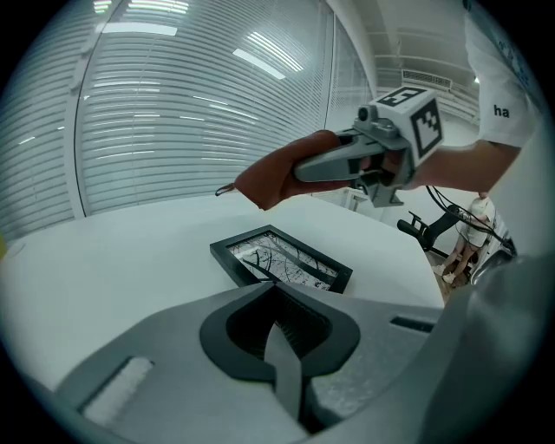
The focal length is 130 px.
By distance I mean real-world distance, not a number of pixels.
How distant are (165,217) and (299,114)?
69.9 cm

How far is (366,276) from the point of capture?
0.187 meters

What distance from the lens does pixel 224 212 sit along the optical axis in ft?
0.973

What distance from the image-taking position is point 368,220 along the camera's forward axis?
17.24 inches

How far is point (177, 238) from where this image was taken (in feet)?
0.580

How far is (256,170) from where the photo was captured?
0.475 feet

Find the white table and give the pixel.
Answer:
(114,260)

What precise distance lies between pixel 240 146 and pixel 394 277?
0.570 meters

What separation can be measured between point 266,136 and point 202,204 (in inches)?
14.78

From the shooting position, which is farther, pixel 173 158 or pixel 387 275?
pixel 173 158

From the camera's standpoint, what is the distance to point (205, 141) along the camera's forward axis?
13.68 inches

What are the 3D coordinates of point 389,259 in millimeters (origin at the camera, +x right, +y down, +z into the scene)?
(253, 88, 235)

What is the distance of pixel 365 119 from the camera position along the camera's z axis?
0.124 meters

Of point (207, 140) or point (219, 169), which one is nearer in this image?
point (207, 140)

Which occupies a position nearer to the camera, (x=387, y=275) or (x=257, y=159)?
(x=387, y=275)

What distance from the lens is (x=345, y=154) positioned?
0.403ft

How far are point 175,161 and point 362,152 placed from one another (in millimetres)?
448

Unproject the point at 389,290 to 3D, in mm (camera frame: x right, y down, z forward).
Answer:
(177, 111, 154)
